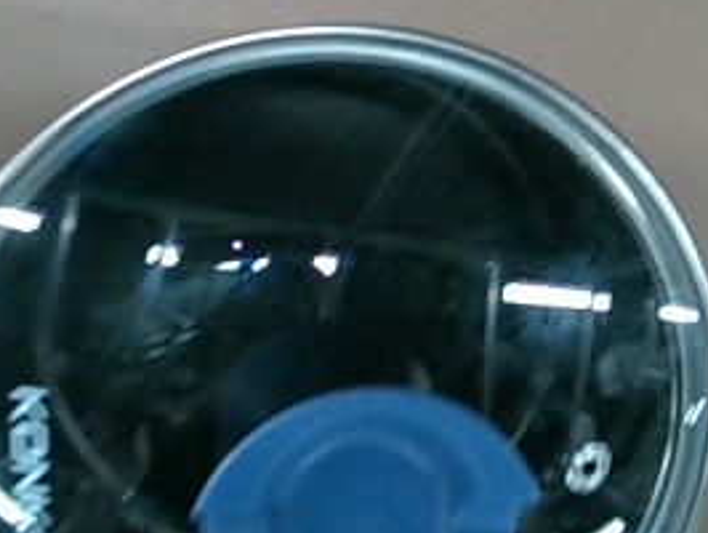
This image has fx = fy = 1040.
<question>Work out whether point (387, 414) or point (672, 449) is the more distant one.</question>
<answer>point (672, 449)</answer>
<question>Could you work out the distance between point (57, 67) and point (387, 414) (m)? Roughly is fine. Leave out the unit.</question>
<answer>0.15</answer>
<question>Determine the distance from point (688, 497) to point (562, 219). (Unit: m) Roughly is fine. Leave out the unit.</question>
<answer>0.07</answer>
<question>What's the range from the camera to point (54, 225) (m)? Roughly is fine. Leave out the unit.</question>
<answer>0.20</answer>
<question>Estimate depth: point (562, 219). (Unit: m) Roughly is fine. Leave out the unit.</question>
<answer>0.22</answer>
